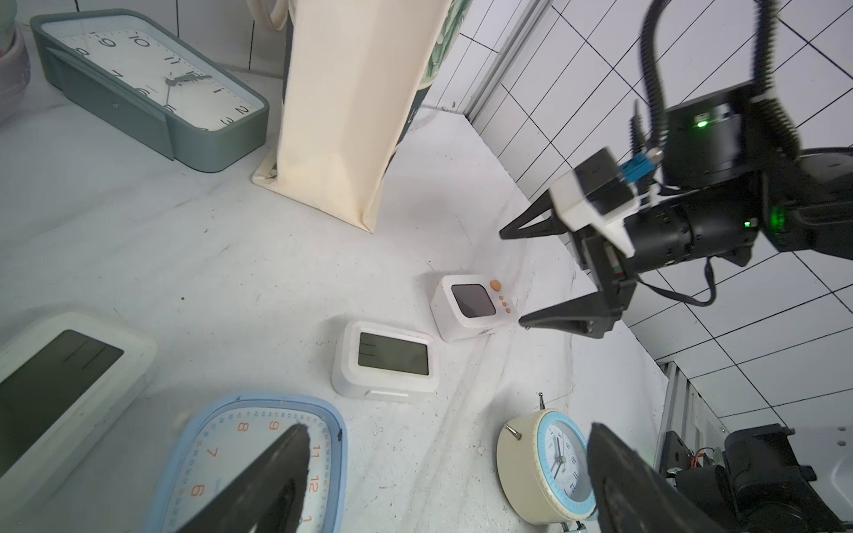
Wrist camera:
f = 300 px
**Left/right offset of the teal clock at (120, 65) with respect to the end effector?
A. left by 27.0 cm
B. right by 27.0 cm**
A. left by 27.0 cm

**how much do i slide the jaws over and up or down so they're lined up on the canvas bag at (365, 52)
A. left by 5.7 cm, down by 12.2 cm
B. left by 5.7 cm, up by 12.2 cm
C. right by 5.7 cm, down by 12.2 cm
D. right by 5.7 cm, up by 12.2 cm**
B. left by 5.7 cm, up by 12.2 cm

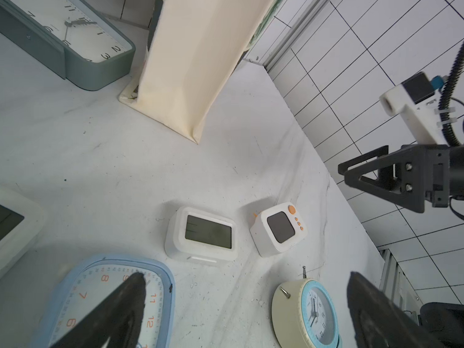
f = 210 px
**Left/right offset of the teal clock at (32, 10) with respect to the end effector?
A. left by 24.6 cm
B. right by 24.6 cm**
A. left by 24.6 cm

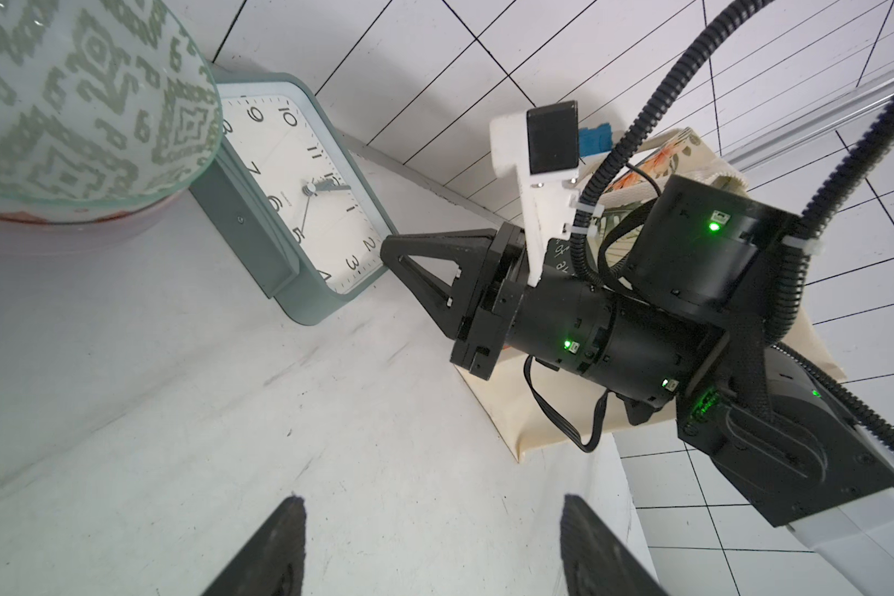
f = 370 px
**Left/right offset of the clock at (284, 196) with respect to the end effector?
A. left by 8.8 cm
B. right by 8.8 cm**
A. left by 8.8 cm

